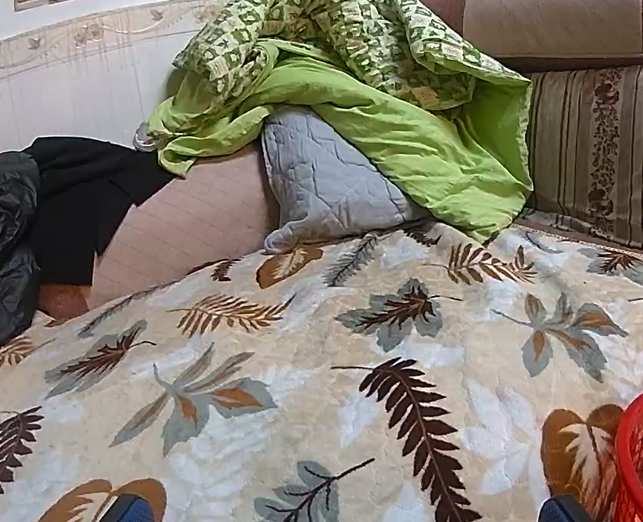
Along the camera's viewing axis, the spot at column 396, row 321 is 49.8 cm out.
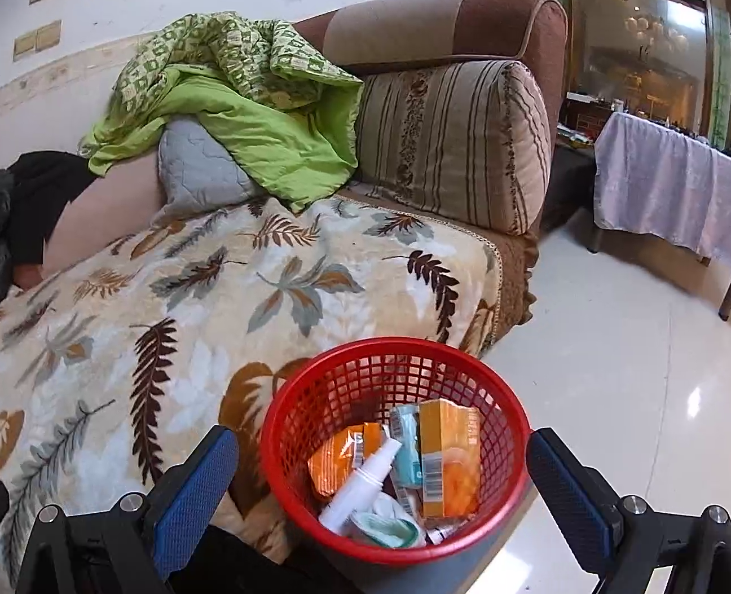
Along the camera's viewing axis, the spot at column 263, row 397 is 29.7 cm out.
